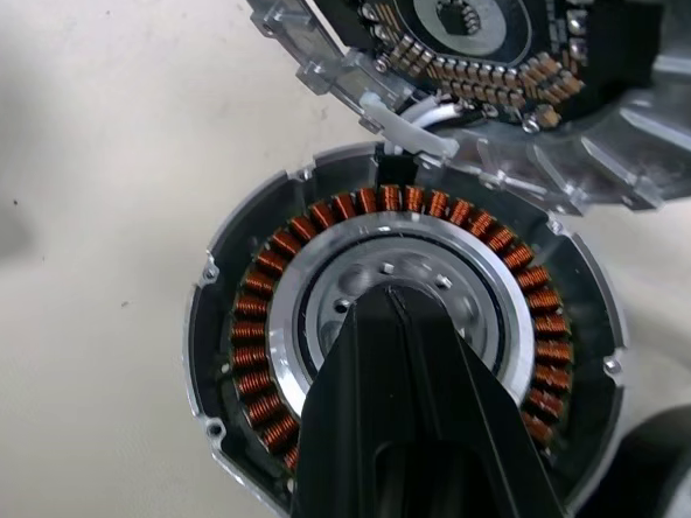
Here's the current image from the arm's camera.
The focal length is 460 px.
**Question:** what is distance of pixel [655, 92] to the camera
I need it in metres.
**Answer:** 0.061

**Question:** what is distance of pixel [377, 183] to the camera
I need it in metres.
**Answer:** 0.128

**Question:** what is distance of pixel [266, 11] to the camera
I need it in metres.
**Answer:** 0.094

**Question:** what is distance of pixel [669, 191] to the camera
I need it in metres.
**Answer:** 0.077

**Question:** what is distance of pixel [293, 184] to the camera
I need it in metres.
**Answer:** 0.121

**Question:** what is distance of pixel [579, 418] to the camera
I need it in metres.
**Answer:** 0.103

**Question:** Find the distance between pixel [312, 412] and the camera. I need it in metres.
**Answer:** 0.065

**Question:** how far between pixel [579, 418] and pixel [377, 183]
I need it in metres.
**Answer:** 0.075

